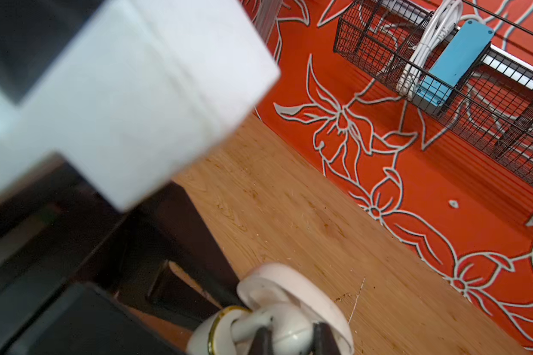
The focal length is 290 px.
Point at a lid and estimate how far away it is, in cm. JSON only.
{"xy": [286, 282], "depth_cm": 11.1}
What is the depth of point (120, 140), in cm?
4.4
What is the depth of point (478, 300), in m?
0.65
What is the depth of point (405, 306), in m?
0.53
